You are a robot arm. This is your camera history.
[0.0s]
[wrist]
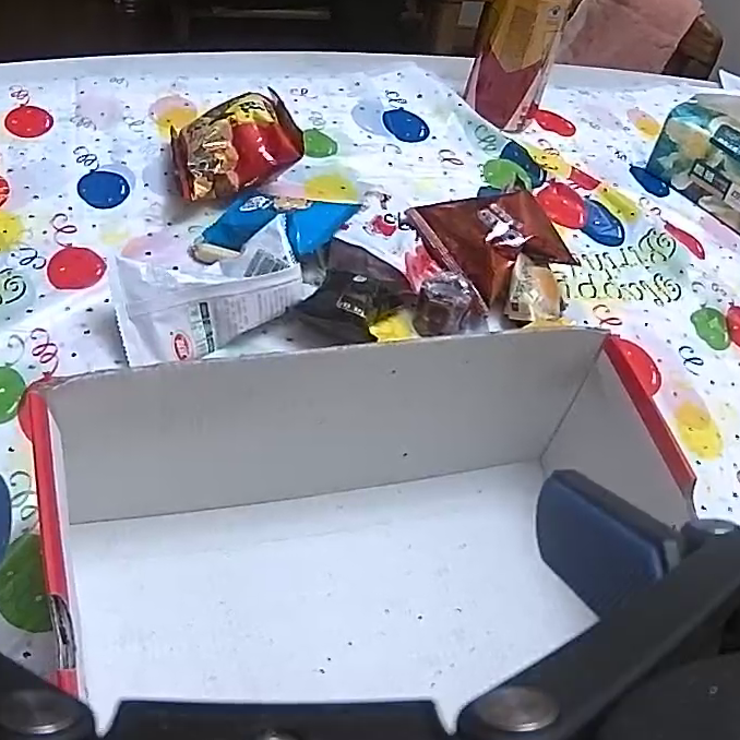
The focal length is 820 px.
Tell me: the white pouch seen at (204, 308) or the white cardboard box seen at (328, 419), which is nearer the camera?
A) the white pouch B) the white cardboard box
B)
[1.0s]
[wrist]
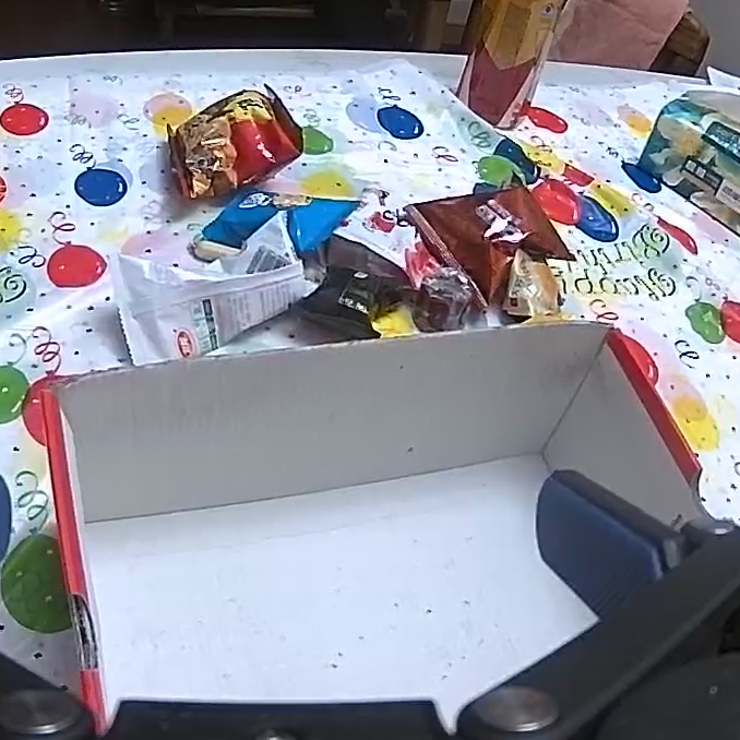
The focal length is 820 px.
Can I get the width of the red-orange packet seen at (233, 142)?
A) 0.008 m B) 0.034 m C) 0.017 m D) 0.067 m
D)
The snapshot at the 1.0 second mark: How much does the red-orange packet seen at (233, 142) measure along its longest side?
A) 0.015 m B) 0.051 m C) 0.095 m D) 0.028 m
C)
